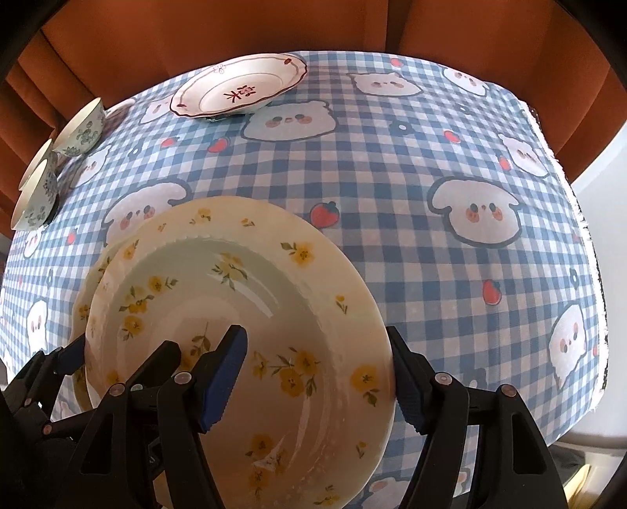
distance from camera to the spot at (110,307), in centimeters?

~11.6 cm.

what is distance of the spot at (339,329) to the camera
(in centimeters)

~9.6 cm.

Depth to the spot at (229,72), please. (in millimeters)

~252 mm.

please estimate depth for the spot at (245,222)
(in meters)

~0.118 m.

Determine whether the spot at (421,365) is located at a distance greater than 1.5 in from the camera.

Yes.

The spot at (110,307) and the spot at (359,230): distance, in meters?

~0.189 m.

